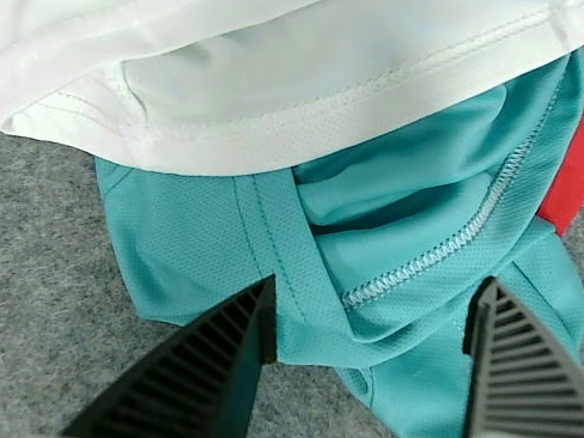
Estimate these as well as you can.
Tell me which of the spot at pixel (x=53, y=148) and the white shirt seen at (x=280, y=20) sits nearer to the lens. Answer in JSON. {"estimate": "white shirt seen at (x=280, y=20)"}
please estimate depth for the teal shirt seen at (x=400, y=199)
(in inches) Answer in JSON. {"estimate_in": 6.5}
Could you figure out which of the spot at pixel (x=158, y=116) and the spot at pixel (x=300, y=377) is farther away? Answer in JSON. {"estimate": "spot at pixel (x=300, y=377)"}
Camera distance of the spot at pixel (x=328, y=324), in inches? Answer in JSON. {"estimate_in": 6.0}
